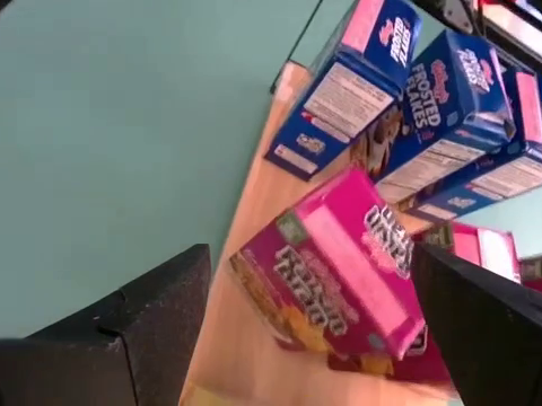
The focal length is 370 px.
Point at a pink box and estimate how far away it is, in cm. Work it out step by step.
Location: (322, 272)
Edges: (290, 209), (385, 351)
Size in the image = √((385 − 290)² + (351 − 209)²) = 171 px
Actual size ≈ 6.5 cm
Distance from the camera = focal length × actual size ÷ size in the image = 370 × 6.5 ÷ 171 = 14.1 cm
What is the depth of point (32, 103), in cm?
26.1
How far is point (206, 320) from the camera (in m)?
0.218
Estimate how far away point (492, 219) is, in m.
0.408
